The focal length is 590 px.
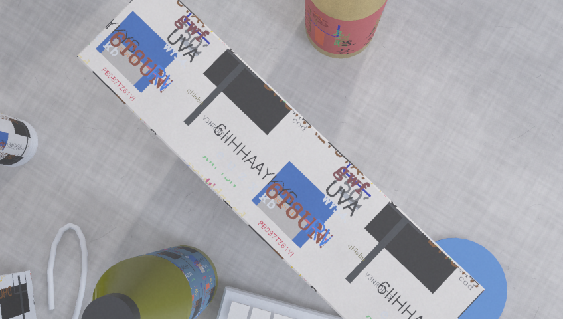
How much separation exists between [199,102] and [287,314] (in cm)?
30.0

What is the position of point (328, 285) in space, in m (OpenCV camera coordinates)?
(0.020, 0.053, 0.252)

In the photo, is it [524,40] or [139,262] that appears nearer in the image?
[139,262]

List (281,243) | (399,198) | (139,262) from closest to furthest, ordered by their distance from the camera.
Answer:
(281,243)
(139,262)
(399,198)

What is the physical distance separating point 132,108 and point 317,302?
1.045ft

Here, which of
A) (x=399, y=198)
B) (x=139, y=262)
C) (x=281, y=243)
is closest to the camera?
(x=281, y=243)

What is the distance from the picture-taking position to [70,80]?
55.4 centimetres

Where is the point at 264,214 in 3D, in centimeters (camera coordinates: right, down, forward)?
(-0.7, 2.4, 25.6)

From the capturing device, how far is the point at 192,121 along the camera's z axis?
0.856 feet

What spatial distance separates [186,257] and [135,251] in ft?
0.315

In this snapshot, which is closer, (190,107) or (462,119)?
(190,107)

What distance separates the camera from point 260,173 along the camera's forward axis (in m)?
0.258

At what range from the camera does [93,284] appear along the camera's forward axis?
0.536m

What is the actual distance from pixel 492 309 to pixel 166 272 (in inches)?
11.57

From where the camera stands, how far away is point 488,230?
52.6 centimetres

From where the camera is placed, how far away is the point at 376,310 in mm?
251

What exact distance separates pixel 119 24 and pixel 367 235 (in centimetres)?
14.4

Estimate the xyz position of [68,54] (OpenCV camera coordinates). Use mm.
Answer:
(-200, -98, 556)

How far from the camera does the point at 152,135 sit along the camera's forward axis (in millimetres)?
546

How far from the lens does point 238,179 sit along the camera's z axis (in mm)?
258

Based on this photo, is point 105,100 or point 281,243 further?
point 105,100

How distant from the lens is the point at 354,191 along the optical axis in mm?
255

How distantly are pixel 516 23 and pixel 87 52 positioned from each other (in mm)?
415
